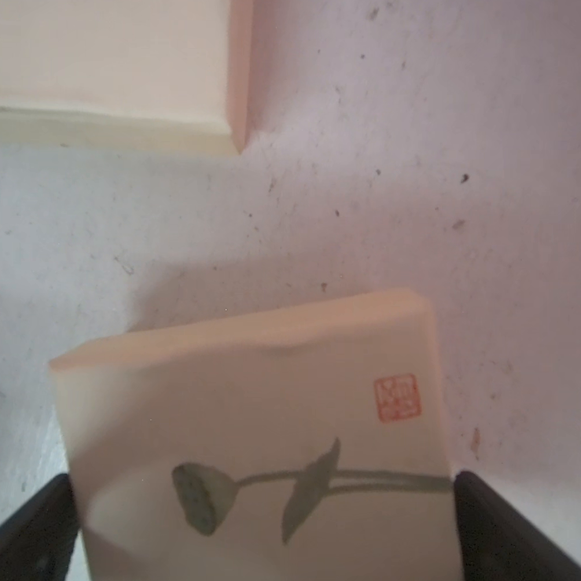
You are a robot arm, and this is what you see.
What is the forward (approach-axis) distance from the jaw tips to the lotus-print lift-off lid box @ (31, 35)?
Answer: In the pointing direction, the distance still to close between the jaws and the lotus-print lift-off lid box @ (31, 35) is 3.8 cm.
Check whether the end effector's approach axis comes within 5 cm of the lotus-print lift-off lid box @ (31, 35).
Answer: no
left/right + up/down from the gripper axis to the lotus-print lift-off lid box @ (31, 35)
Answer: The in-plane displacement from the gripper axis to the lotus-print lift-off lid box @ (31, 35) amounts to 5.3 cm to the left and 9.4 cm up.
